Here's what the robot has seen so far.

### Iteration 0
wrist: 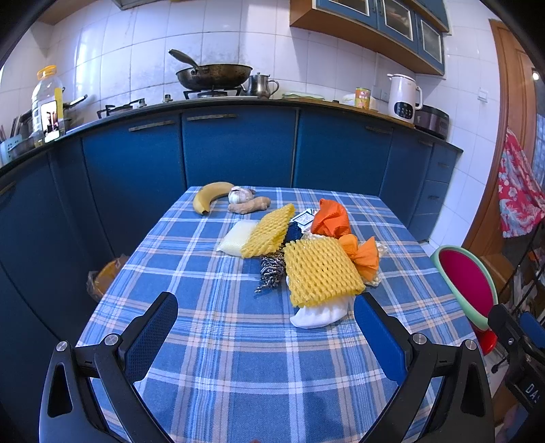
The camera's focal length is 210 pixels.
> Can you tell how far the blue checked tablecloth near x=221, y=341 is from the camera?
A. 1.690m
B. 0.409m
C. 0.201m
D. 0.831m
C
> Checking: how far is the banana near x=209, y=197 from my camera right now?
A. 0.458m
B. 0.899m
A
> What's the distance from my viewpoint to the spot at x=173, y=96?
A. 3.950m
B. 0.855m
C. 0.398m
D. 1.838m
B
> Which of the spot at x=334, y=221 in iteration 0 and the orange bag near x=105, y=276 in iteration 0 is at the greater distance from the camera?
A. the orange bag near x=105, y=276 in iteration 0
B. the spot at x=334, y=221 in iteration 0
A

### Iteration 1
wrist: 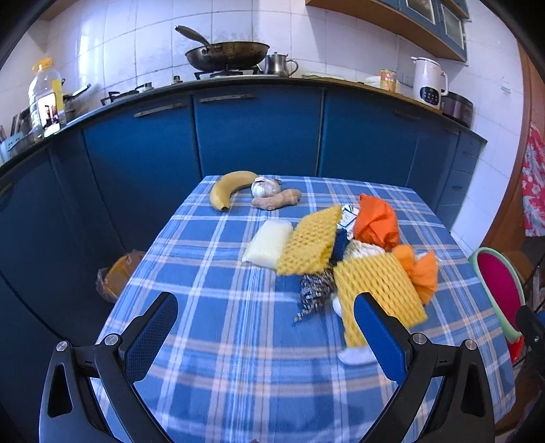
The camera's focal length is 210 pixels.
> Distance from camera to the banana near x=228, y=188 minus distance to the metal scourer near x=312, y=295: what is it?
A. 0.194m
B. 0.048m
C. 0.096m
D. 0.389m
A
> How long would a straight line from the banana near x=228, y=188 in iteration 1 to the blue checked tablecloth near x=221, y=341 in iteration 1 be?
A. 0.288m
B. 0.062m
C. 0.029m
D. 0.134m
A
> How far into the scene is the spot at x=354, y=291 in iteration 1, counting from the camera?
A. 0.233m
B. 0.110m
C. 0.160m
C
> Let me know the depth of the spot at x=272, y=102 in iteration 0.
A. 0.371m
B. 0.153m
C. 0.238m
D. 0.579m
D
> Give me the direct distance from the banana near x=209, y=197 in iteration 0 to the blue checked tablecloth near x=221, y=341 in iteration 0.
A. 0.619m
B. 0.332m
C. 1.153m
B
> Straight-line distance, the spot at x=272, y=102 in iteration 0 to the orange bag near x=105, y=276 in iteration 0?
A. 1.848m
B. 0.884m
B
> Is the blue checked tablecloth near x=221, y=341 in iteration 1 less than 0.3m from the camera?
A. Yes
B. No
A
